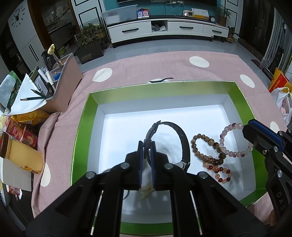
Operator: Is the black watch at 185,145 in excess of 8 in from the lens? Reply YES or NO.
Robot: NO.
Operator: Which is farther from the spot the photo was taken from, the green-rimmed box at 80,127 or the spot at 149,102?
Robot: The spot at 149,102.
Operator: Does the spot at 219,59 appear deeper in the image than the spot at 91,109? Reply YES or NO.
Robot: YES.
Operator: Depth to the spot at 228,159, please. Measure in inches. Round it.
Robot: 6 in.
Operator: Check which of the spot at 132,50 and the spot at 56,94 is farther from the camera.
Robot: The spot at 132,50.
